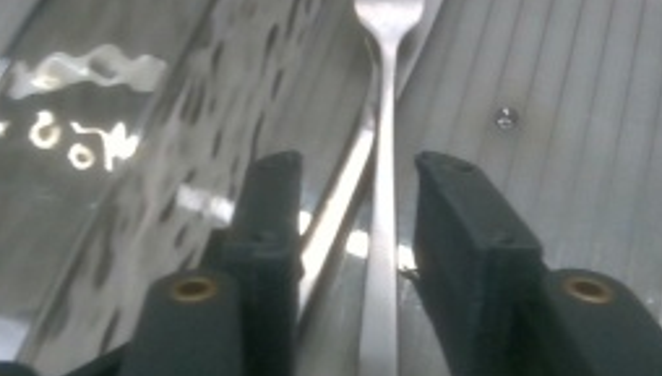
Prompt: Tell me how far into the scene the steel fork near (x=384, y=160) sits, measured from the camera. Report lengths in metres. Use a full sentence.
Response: The estimated depth of the steel fork near (x=384, y=160) from the camera is 0.181m.

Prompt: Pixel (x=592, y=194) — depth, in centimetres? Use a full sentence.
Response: In this image, the depth of pixel (x=592, y=194) is roughly 18.4cm.

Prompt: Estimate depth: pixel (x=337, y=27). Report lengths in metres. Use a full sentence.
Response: Along the camera's viewing axis, pixel (x=337, y=27) is 0.209m out.

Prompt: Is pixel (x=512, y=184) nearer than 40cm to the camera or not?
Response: yep

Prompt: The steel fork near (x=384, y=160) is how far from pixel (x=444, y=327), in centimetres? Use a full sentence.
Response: The actual distance between pixel (x=444, y=327) and the steel fork near (x=384, y=160) is close to 9.9cm.

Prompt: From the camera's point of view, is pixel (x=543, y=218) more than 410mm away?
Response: nope

